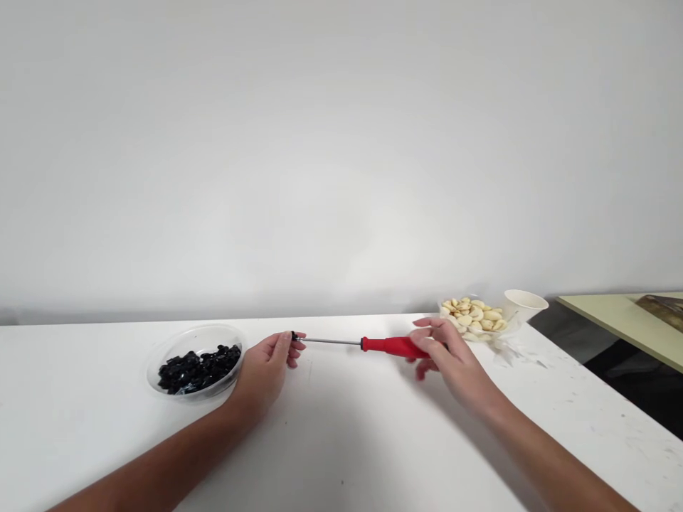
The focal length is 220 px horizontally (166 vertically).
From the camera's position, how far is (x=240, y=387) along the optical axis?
27.9 cm

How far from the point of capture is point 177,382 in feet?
0.99

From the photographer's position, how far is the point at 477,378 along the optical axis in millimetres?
273

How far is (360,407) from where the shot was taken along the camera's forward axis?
0.32m

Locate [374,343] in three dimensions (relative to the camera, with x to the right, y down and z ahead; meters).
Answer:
(0.046, 0.171, 0.334)

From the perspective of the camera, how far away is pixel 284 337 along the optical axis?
35.4 cm

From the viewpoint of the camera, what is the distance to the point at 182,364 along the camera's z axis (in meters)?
0.32

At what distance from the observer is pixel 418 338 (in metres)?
0.30

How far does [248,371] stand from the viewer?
294mm

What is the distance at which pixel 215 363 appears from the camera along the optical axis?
1.073ft
